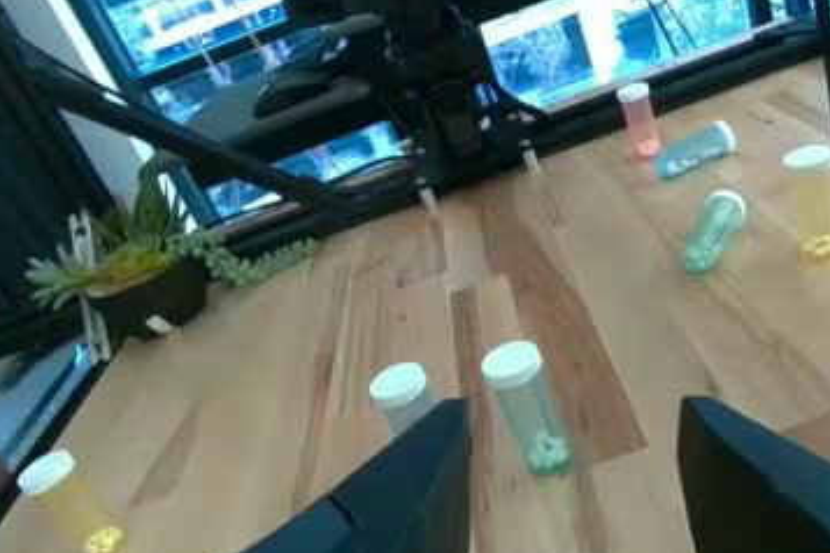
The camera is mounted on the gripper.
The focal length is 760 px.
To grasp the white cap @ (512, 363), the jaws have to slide left.
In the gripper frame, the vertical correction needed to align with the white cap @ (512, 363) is 88 mm down.
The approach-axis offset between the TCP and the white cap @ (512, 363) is 205 mm.
